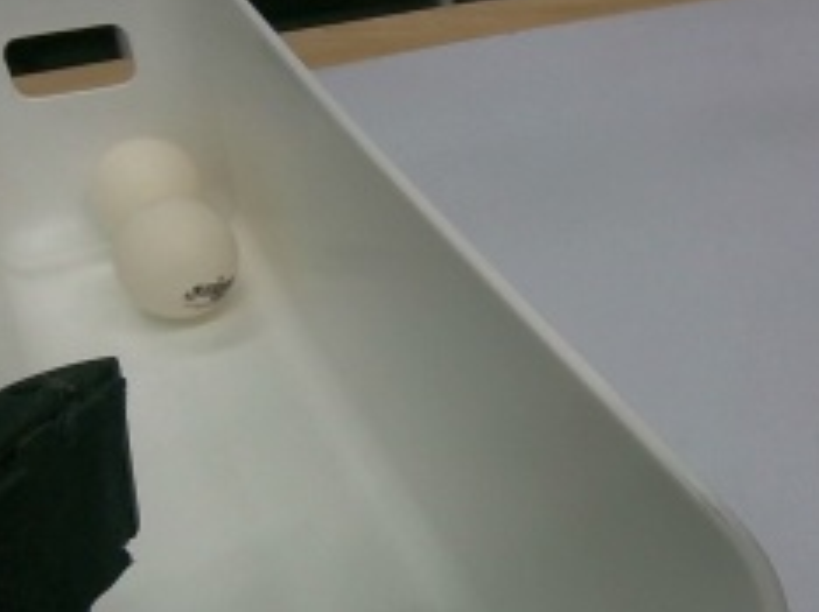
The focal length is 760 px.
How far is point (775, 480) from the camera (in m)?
0.230
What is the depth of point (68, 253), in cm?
28.1
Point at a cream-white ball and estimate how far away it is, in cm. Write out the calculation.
Pixel: (173, 239)
Edge pixels: (133, 216), (219, 303)
Span in the image = √((219 − 133)² + (303 − 216)²) = 122 px
Physical span ≈ 4.1 cm
Distance from the camera = focal length × physical span ÷ span in the image = 760 × 4.1 ÷ 122 = 25.5 cm
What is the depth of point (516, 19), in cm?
52.3
